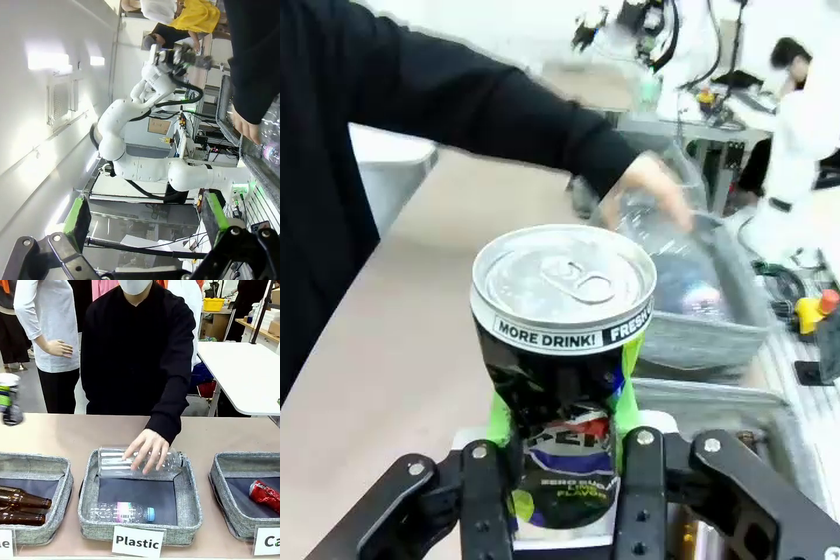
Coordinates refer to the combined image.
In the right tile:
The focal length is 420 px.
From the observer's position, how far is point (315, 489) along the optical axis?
33.8cm

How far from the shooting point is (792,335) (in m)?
0.753

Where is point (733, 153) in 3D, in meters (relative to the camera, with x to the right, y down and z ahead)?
(0.848, -0.620, 1.892)

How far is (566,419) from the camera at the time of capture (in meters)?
0.114

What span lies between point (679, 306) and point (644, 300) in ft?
1.497

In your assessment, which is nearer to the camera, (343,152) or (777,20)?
(343,152)

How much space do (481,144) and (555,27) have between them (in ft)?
9.817

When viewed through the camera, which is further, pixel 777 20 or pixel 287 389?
pixel 777 20

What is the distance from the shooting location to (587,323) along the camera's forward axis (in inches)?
3.85

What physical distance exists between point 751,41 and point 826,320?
2.917m

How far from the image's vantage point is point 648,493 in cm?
8.4

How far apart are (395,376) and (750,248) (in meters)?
0.825

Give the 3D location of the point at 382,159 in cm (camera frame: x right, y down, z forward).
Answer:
(-45.0, -31.0, 98.7)

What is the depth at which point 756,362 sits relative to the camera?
516 mm

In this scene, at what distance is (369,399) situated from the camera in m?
0.435

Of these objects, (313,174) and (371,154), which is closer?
(313,174)

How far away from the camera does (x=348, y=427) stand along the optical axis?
40.2 centimetres
